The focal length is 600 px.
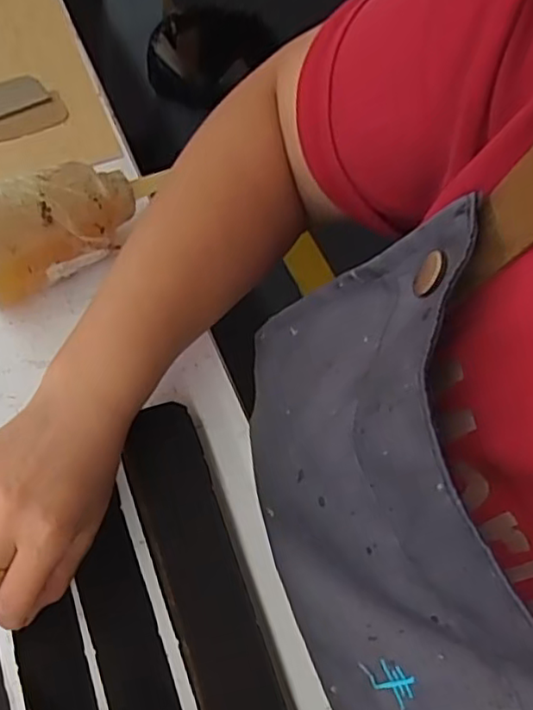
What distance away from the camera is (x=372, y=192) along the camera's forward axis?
0.328m

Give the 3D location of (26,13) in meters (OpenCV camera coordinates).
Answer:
(-0.215, -0.275, 0.584)

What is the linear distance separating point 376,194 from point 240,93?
10.3cm

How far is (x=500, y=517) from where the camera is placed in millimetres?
205

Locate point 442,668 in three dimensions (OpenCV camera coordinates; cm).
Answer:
(5.8, 10.5, 19.8)

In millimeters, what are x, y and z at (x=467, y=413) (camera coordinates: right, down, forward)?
(59, 23, 213)

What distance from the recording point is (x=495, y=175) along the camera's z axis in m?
0.242

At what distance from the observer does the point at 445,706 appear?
19.1cm

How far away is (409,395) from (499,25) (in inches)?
5.08

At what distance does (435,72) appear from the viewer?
0.278 m

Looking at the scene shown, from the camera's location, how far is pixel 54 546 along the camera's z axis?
24.3cm

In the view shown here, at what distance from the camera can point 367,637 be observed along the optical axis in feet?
0.731

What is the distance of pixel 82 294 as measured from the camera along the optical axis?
0.411m

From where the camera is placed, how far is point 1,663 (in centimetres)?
25.8

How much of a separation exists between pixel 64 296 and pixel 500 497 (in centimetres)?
29.8

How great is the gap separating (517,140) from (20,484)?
21.4 cm

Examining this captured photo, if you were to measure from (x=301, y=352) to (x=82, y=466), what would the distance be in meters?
0.112
